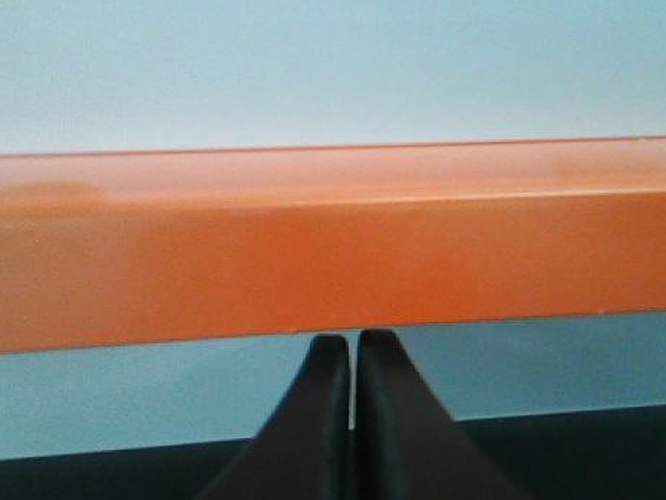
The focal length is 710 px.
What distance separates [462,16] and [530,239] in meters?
0.04

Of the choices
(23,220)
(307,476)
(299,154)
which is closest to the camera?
(307,476)

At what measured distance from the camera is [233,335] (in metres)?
0.11

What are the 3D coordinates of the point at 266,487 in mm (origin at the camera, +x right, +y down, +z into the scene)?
(-7, 24, 75)

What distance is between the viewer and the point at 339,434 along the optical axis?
0.09 metres

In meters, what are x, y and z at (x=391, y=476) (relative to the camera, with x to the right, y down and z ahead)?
(0.006, 0.025, 0.079)

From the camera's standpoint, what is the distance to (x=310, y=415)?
0.295 feet

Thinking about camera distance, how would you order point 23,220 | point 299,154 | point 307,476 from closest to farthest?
point 307,476, point 23,220, point 299,154

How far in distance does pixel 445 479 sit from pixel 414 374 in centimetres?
2.6

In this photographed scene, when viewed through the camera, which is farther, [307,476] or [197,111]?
[197,111]

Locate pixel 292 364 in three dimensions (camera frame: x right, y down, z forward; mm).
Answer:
(-9, 26, 167)

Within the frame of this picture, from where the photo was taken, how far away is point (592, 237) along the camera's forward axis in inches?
4.42

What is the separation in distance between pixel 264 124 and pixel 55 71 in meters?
0.04

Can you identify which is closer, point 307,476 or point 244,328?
point 307,476

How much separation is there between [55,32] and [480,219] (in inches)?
2.90

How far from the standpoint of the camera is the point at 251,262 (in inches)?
4.26

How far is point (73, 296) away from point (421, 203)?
54mm

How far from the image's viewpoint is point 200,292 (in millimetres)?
109

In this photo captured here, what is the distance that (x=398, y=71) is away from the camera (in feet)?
0.40

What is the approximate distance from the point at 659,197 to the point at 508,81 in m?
0.03

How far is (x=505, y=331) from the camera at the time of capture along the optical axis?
201mm

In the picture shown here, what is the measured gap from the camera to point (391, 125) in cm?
12.8

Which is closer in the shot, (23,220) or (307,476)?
(307,476)
